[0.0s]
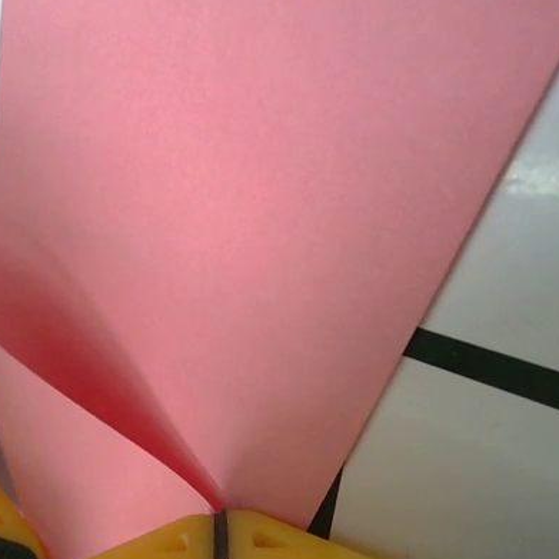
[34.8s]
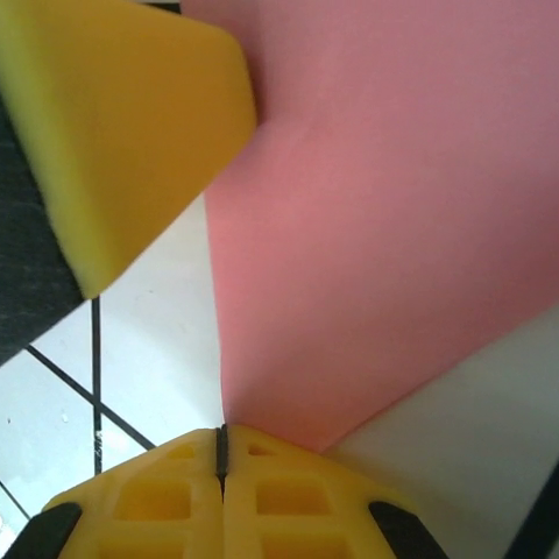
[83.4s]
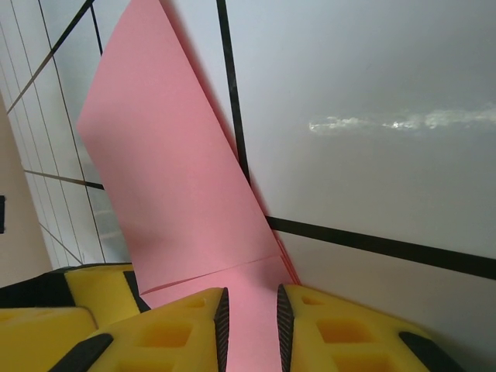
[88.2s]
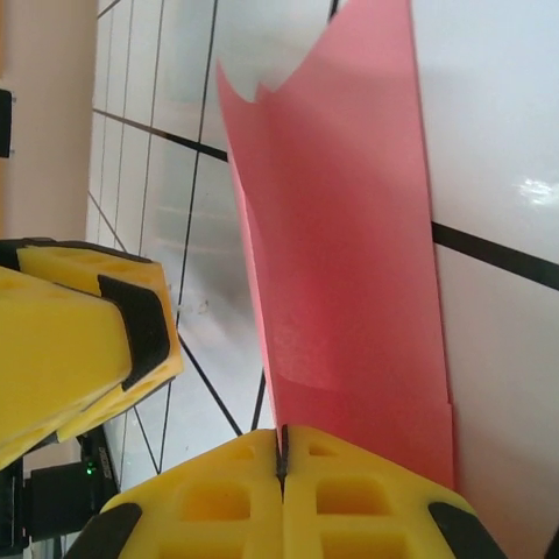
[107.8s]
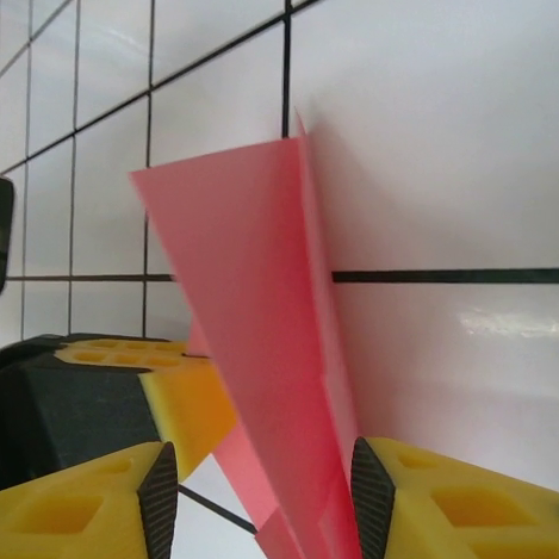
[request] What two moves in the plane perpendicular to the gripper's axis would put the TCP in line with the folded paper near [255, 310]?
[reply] left by 0 centimetres, up by 1 centimetre
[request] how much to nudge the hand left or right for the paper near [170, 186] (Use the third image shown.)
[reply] left by 3 centimetres
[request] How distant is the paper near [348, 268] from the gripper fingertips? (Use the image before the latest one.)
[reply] 5 centimetres
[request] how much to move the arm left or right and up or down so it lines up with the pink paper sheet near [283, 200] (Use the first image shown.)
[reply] right by 1 centimetre, up by 6 centimetres
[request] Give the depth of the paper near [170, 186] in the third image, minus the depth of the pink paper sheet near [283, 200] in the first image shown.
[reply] 5 centimetres
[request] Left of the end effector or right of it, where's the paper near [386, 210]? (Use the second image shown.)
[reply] right
